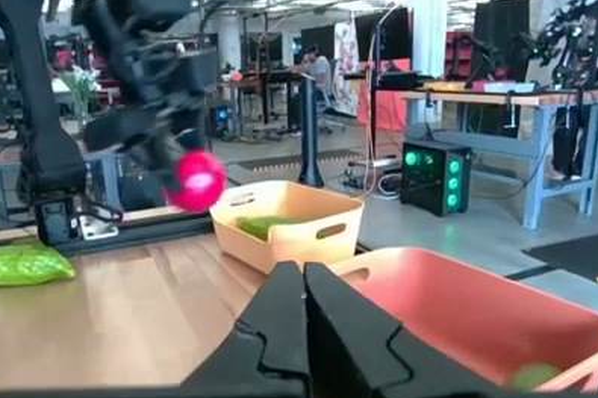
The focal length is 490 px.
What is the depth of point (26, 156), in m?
0.673
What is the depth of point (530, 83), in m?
3.381
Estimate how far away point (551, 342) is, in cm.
35.5
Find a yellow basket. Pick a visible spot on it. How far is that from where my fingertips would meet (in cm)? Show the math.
Where the fingertips would meet: pixel (299, 290), depth: about 10.9 cm
Yellow basket: pixel (318, 239), depth: about 57.7 cm
Ahead = object depth - fingertip depth = 57.7 - 10.9 = 46.8 cm
Right of the fingertips: about 6.8 cm
Down from the fingertips: about 2.1 cm
Straight-line distance = sqrt(ahead^2 + right^2 + down^2) = sqrt(46.8^2 + 6.8^2 + 2.1^2) = 47.3 cm
